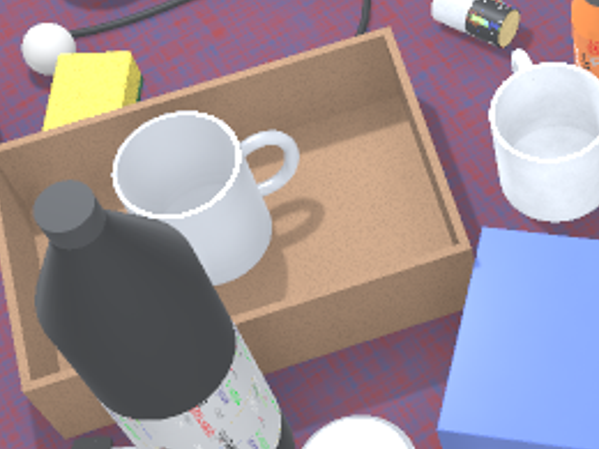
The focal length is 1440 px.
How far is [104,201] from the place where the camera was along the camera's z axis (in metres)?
1.12

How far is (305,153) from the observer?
1.10 m

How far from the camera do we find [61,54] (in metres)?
1.16

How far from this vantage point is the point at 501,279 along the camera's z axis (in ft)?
3.09

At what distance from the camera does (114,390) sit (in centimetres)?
80.6

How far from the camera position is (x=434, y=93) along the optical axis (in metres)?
1.11

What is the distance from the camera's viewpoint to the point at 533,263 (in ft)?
3.09
